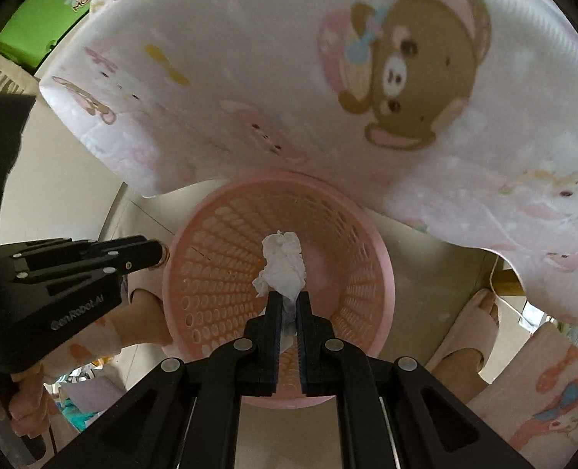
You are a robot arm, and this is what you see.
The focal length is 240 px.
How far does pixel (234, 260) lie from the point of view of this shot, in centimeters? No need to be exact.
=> It's roughly 36cm from the lens.
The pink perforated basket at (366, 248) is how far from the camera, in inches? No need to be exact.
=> Depth: 9in.
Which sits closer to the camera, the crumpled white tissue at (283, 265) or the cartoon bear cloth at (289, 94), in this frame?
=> Looks like the cartoon bear cloth.
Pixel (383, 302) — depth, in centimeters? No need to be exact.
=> 20cm from the camera.
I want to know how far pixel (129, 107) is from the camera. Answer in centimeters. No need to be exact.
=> 14cm.
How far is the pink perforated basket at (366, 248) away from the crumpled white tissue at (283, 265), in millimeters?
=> Around 131mm.
